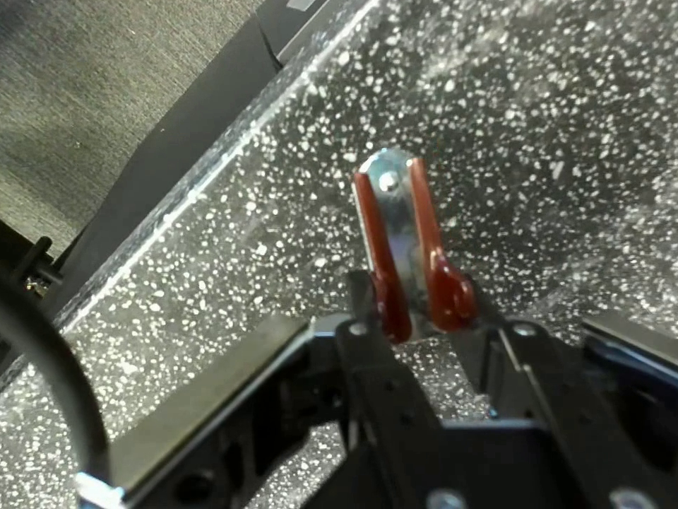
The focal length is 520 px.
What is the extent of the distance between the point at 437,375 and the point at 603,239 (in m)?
0.10

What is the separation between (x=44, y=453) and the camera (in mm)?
238

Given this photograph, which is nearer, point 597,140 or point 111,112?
point 597,140

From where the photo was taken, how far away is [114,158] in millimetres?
1020

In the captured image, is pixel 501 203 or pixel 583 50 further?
pixel 501 203

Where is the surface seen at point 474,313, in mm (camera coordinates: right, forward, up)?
(38, 147, -17)

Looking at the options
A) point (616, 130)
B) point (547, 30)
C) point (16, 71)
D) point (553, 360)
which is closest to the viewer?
point (553, 360)

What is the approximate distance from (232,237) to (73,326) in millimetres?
75

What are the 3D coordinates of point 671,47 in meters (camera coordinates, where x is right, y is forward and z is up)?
(0.121, 0.192, 0.075)

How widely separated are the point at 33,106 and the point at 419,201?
1021 mm

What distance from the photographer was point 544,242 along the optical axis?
224 millimetres

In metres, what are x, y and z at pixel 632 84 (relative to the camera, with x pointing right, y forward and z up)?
(0.109, 0.196, 0.063)

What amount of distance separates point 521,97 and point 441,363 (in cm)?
12.0

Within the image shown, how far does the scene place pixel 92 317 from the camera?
20.6cm

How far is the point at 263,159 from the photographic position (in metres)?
0.19

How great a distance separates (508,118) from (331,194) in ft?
0.23

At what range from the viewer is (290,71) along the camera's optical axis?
0.19 metres

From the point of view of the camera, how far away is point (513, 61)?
0.607 feet

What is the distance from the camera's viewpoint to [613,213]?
0.22m

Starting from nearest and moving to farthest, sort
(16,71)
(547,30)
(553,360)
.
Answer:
(553,360), (547,30), (16,71)

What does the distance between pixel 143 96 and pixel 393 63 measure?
0.92m

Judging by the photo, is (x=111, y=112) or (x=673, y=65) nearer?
(x=673, y=65)

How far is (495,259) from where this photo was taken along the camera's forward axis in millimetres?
224
